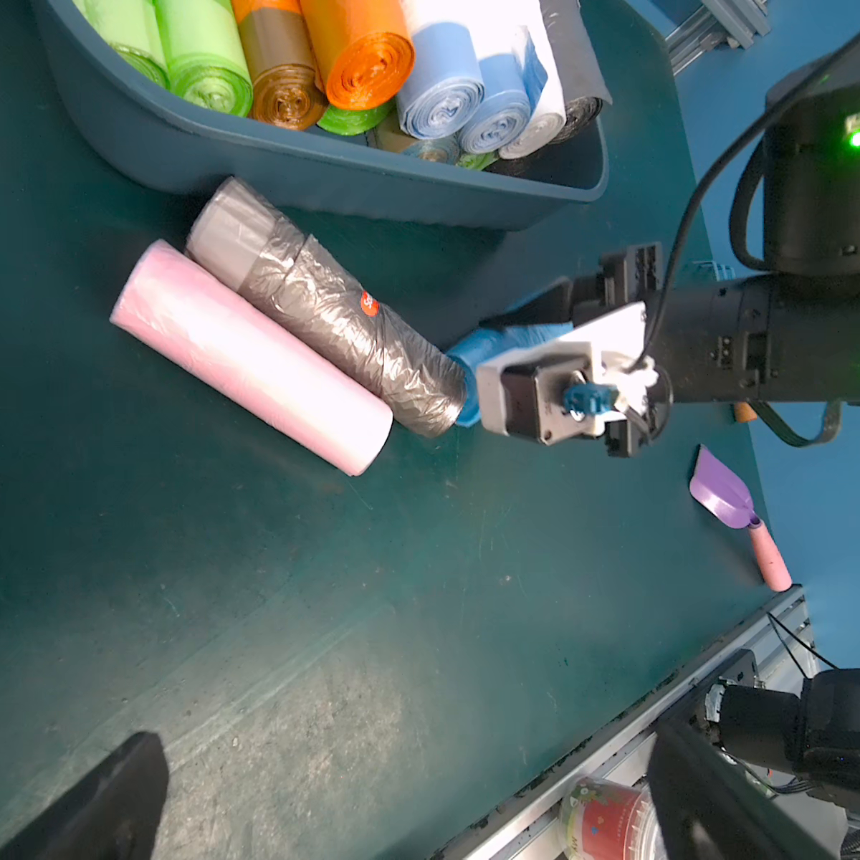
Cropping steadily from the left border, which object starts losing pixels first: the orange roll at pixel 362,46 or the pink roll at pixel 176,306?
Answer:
the pink roll
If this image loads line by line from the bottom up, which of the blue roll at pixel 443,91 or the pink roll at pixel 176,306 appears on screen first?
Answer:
the pink roll
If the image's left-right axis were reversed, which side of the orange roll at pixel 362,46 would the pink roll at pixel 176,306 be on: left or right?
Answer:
right
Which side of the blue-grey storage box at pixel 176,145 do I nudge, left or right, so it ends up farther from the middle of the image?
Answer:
right
